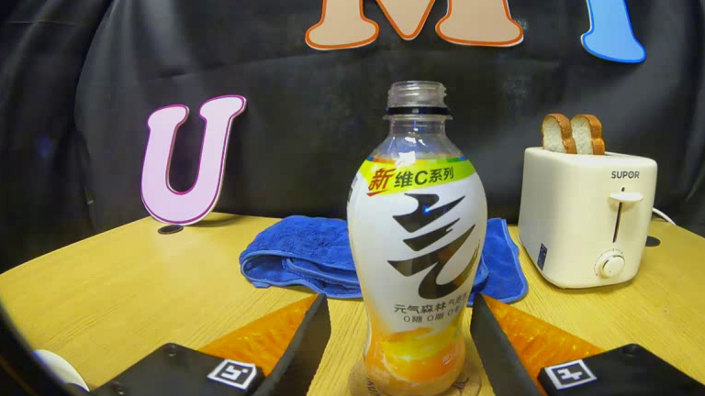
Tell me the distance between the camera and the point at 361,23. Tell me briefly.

That's 410mm.

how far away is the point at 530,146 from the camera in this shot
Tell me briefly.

Somewhere near 417mm.

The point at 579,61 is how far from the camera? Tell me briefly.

About 336mm.

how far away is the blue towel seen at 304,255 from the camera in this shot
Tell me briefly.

The blue towel seen at 304,255 sits about 324mm away.

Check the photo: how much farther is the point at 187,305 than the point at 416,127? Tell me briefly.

About 158mm further away.

